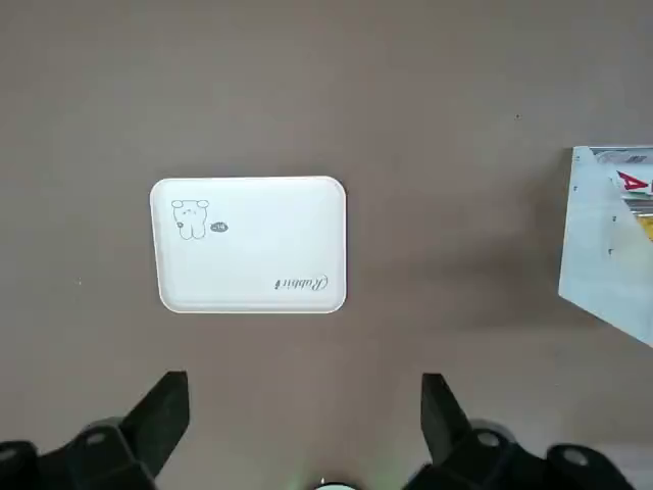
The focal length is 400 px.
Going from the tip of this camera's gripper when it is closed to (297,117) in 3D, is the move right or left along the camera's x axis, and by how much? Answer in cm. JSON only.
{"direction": "left", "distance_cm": 3.9}

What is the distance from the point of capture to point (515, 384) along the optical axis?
67.9 centimetres

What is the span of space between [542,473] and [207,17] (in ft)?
2.179

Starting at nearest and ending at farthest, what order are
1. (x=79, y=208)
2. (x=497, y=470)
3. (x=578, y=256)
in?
(x=497, y=470) < (x=578, y=256) < (x=79, y=208)

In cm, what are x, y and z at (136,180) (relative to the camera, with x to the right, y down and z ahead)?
(-30.5, -11.2, 62.6)

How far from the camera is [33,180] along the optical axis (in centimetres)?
63.0

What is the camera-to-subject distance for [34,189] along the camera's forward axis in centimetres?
63.3

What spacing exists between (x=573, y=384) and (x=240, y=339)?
579 mm

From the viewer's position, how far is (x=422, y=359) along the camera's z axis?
2.212 ft

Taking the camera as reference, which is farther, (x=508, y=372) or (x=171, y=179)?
(x=508, y=372)

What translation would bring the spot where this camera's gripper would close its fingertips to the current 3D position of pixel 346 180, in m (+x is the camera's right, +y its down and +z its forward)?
(0.037, -0.160, 0.462)

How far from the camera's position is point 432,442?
0.126 m

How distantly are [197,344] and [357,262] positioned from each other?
1.015 ft

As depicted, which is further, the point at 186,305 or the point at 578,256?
the point at 186,305

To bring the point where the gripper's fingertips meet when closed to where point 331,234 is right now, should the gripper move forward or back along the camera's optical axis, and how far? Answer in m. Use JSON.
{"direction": "forward", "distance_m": 0.476}

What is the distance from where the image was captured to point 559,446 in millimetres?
98

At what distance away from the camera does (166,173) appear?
24.51 inches

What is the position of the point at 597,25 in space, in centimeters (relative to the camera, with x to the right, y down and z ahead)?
(38.7, -32.4, 56.5)

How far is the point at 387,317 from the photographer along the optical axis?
26.01 inches

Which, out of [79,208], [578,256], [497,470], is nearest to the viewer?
[497,470]

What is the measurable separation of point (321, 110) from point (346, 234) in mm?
193

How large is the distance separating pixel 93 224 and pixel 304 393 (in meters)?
0.454

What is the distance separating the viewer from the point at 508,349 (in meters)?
0.667

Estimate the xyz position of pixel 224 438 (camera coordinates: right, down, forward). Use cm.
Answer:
(-18.7, 34.1, 71.5)

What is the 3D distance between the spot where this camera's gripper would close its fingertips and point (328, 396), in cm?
57.4

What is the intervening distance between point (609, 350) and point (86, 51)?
3.160 ft

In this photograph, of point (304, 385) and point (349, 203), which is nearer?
point (349, 203)
